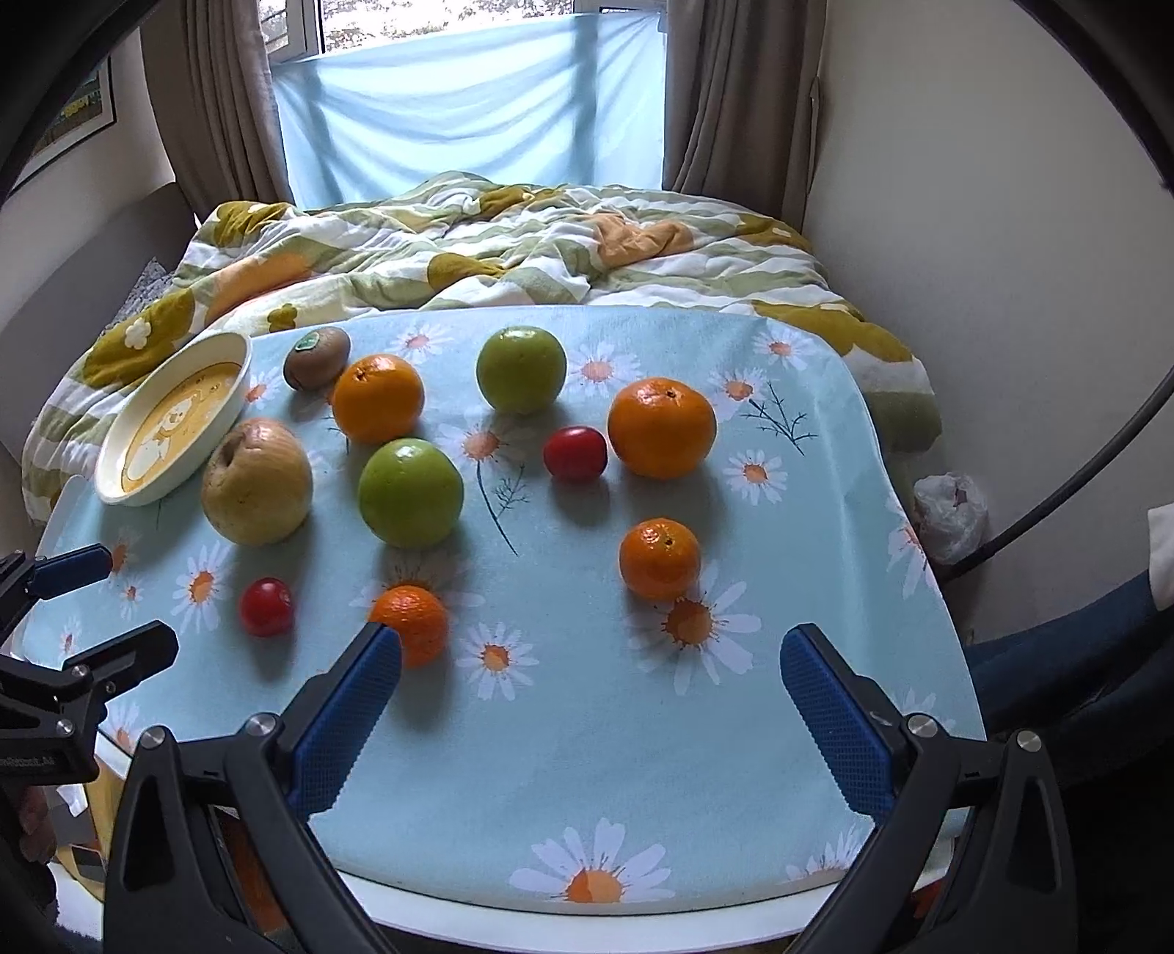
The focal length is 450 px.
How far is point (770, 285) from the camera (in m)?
0.693
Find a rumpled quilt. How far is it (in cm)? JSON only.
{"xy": [514, 243], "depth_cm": 82.6}
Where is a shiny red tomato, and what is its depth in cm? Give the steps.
Position in the image: (574, 453)
Endpoints: (542, 454), (607, 454)
Apparent size = 607 - 542 = 65 px
Actual size ~ 3.4 cm
Distance from the camera = focal length * actual size / apparent size = 450 * 3.4 / 65 = 23.5 cm
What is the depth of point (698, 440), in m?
0.223
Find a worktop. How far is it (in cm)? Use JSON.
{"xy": [734, 807], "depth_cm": 15.0}
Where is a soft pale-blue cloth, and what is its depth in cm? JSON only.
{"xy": [661, 734], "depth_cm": 17.3}
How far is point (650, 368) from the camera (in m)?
0.307
